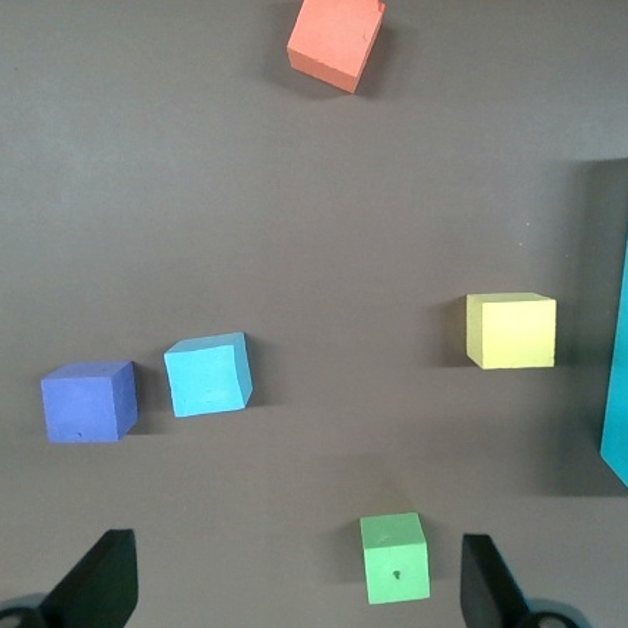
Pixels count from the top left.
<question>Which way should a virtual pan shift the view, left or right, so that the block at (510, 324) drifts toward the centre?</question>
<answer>right</answer>
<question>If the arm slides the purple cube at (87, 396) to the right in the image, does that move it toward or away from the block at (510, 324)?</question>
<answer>toward</answer>
